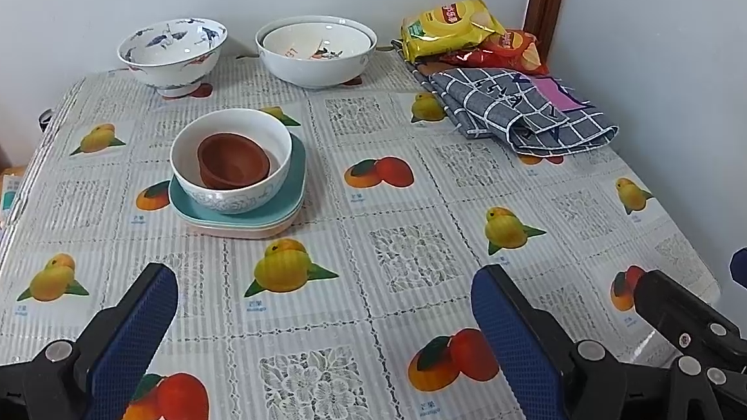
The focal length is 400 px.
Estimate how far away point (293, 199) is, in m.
0.39
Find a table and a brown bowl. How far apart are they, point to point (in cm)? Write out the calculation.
Table: pixel (460, 227), depth ~ 40.9 cm
Brown bowl: pixel (233, 159), depth ~ 39.4 cm
Gap in the image plane ~ 25.0 cm
Depth gap = 40.9 - 39.4 = 1.5 cm
Total distance = sqrt(gap in the image plane**2 + depth gap**2) = sqrt(25.0**2 + 1.5**2) = 25.0 cm
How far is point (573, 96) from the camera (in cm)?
56.6
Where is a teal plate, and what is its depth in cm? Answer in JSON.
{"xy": [295, 178], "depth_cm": 40.3}
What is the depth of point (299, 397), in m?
0.27
